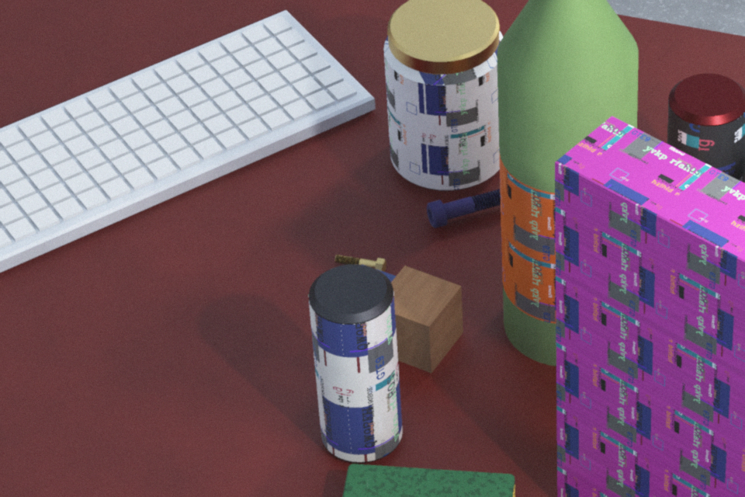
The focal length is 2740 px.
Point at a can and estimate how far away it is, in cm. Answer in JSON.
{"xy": [356, 363], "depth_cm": 170.7}
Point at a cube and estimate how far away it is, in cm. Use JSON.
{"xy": [426, 318], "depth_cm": 180.7}
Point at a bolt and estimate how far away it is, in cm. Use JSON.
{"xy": [375, 264], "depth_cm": 189.9}
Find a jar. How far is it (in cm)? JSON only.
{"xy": [443, 92], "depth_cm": 189.5}
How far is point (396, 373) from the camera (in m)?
1.739
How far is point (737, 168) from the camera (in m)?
1.840
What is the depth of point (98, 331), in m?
1.876
